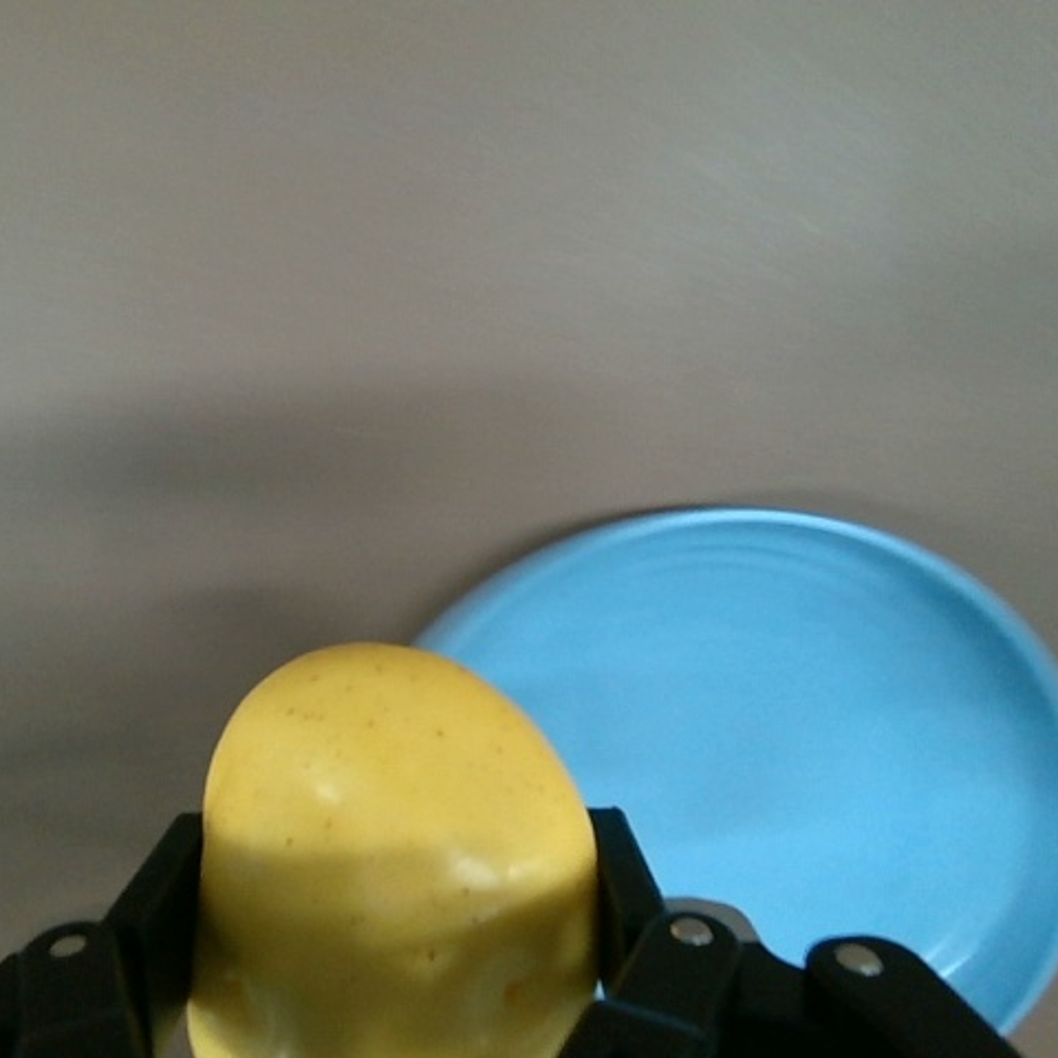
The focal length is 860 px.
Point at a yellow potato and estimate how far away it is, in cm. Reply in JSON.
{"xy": [400, 843], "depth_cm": 12.5}
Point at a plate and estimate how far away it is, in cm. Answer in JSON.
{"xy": [836, 739], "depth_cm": 22.6}
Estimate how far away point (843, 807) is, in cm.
23.0
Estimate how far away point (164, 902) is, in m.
0.126
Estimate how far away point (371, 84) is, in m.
0.206
